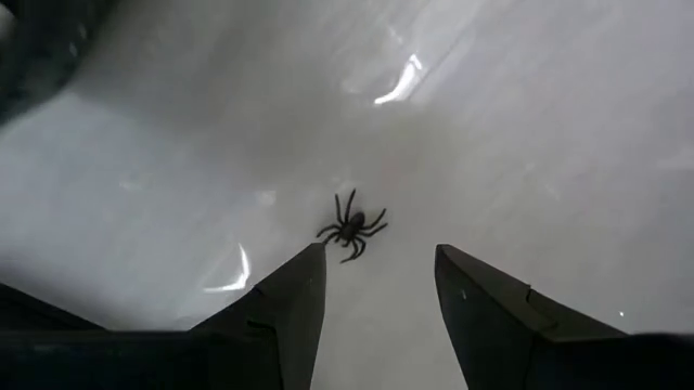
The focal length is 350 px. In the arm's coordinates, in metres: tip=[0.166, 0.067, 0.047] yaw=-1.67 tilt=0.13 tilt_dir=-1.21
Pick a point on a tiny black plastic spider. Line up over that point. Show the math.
Tiny black plastic spider: at (352, 229)
Going straight down, the gripper lands at: (358, 206)
Error right in the picture ≈ -0.003 m
Error up in the picture ≈ -0.010 m
Picture right, in the arm's axes = (cos(yaw), sin(yaw)) = (cos(-1.67), sin(-1.67)) = (-0.099, -0.995)
Picture up, in the arm's axes = (-sin(yaw), cos(yaw)) = (0.995, -0.099)
Move = error right × picture right + error up × picture up = -0.003 × (-0.099, -0.995) + (-0.010) × (0.995, -0.099) = (-0.010, 0.004) m
New position = tip + move = (0.166, 0.067) + (-0.010, 0.004) = (0.156, 0.071) m
Distance to move = √((-0.010)² + 0.004²) = 0.011 m
Already lined up (within 0.02 m)? 0.011 < 0.02, so yes
